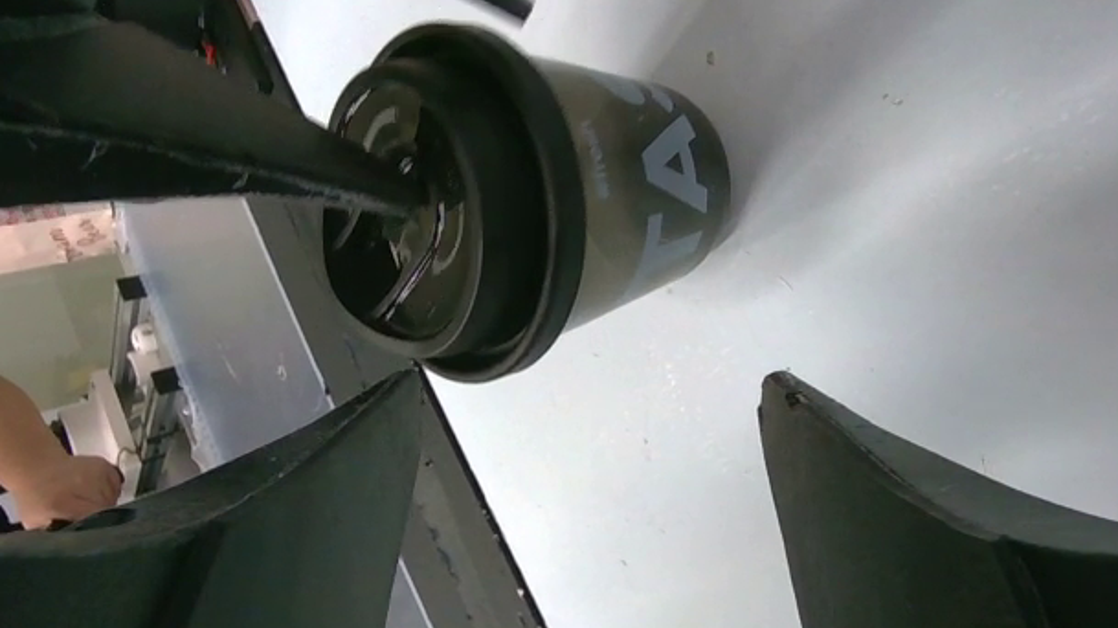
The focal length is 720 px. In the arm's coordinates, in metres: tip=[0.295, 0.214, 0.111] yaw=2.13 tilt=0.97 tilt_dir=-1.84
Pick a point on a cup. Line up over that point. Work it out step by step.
Cup: at (645, 190)
Going straight down, the gripper lands at: (818, 304)
Gap right in the picture ≈ -0.021 m
Gap up in the picture ≈ 0.037 m
Picture right, in the arm's axes = (cos(yaw), sin(yaw)) = (cos(2.13), sin(2.13)) = (-0.531, 0.848)
Picture up, in the arm's axes = (-sin(yaw), cos(yaw)) = (-0.848, -0.531)
Move = gap right × picture right + gap up × picture up = -0.021 × (-0.531, 0.848) + 0.037 × (-0.848, -0.531) = (-0.020, -0.037) m
Target = tip + move = (0.295, 0.214) + (-0.020, -0.037) = (0.275, 0.177) m
Distance to move = √((-0.020)² + (-0.037)²) = 0.042 m
Already lined up (within 0.02 m)? 0.042 ≥ 0.02, so no
